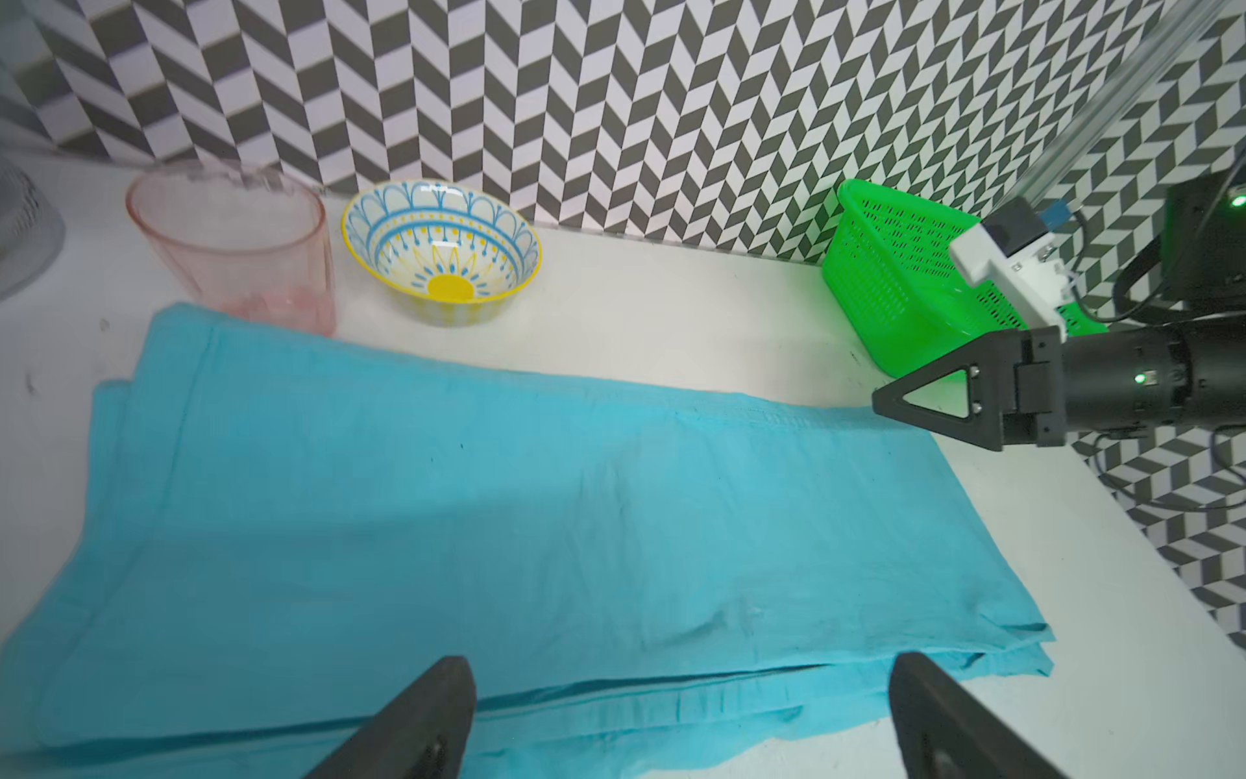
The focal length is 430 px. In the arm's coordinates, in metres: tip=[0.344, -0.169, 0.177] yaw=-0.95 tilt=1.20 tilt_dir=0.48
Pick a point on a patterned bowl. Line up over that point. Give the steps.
Patterned bowl: at (451, 250)
Going straight down, the gripper lands at: (532, 734)
Gap right in the image ≈ -0.124 m
Gap up in the image ≈ 0.312 m
Image right, in the arm's axes = (cos(yaw), sin(yaw)) = (cos(-0.95), sin(-0.95)) = (0.582, -0.813)
Image up, in the arm's axes = (-sin(yaw), cos(yaw)) = (0.813, 0.582)
Move = gap right × image right + gap up × image up = -0.124 × (0.582, -0.813) + 0.312 × (0.813, 0.582) = (0.181, 0.282) m
Target = tip + move = (0.344, -0.169) + (0.181, 0.282) = (0.525, 0.113) m
Distance to move = √(0.181² + 0.282²) = 0.335 m
Lined up before the move (within 0.02 m)? 0.335 ≥ 0.02, so no
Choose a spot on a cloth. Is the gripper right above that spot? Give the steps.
Cloth: at (681, 563)
Going straight down, the gripper lands at: (532, 734)
Gap right in the image ≈ 0.081 m
Gap up in the image ≈ 0.089 m
Image right, in the arm's axes = (cos(yaw), sin(yaw)) = (cos(-0.95), sin(-0.95)) = (0.582, -0.813)
Image up, in the arm's axes = (-sin(yaw), cos(yaw)) = (0.813, 0.582)
Move = gap right × image right + gap up × image up = 0.081 × (0.582, -0.813) + 0.089 × (0.813, 0.582) = (0.119, -0.014) m
Target = tip + move = (0.344, -0.169) + (0.119, -0.014) = (0.463, -0.183) m
Distance to move = √(0.119² + (-0.014)²) = 0.120 m
Lined up (within 0.02 m)? 0.120 ≥ 0.02, so no
